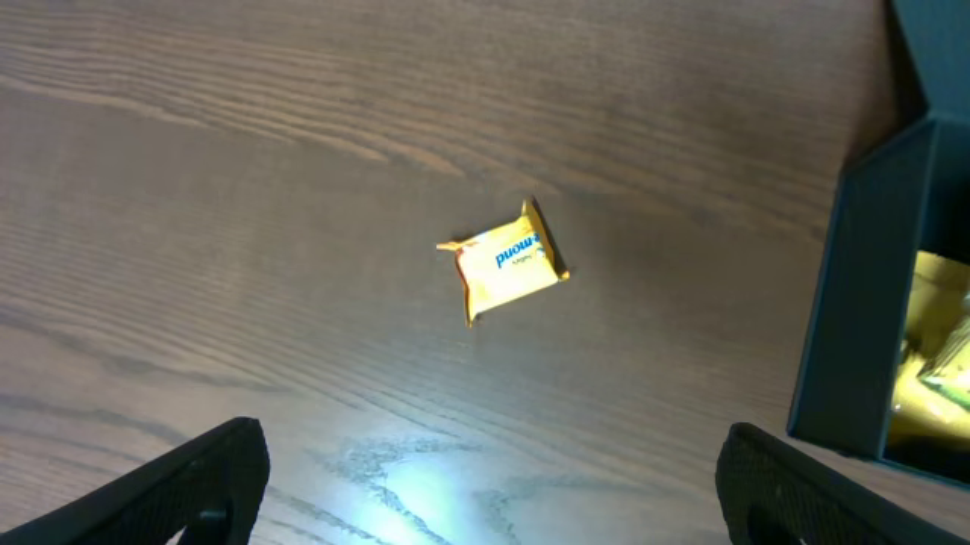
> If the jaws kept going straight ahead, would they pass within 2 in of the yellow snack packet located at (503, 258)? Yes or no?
No.
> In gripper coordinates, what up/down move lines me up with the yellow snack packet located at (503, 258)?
0.060 m down.
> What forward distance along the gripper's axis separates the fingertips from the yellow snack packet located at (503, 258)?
Approximately 0.221 m.
